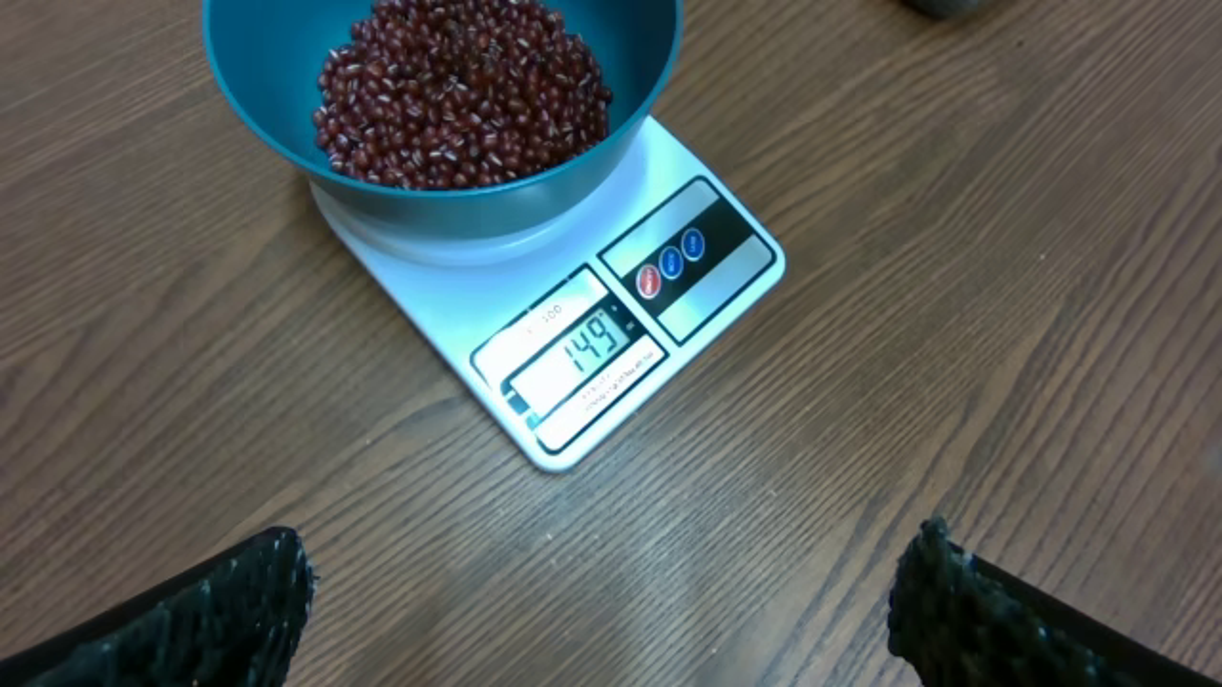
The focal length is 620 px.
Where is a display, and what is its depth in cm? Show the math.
Position in the image: (592, 342)
Edges: (526, 400), (614, 321)
Apparent span = √((614 - 526)² + (400 - 321)²) = 118 px
Physical span ≈ 5.1 cm
Depth = focal length × physical span / apparent span = 620 × 5.1 / 118 = 26.8 cm
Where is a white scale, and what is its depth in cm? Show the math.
Position in the image: (569, 308)
Edges: (429, 339), (668, 134)
Apparent span = √((668 - 429)² + (339 - 134)²) = 315 px
Physical span ≈ 15.0 cm
Depth = focal length × physical span / apparent span = 620 × 15.0 / 315 = 29.5 cm
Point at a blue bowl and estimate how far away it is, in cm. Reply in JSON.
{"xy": [270, 37], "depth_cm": 24.0}
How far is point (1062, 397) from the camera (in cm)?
29.4
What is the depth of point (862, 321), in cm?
30.1
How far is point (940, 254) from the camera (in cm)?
31.6
